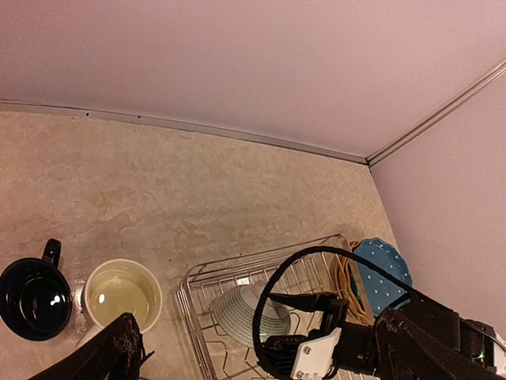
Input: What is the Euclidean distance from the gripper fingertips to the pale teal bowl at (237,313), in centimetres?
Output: 24.9 cm.
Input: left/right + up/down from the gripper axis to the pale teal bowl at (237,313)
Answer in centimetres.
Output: Left: 2.0 cm, down: 19.0 cm.
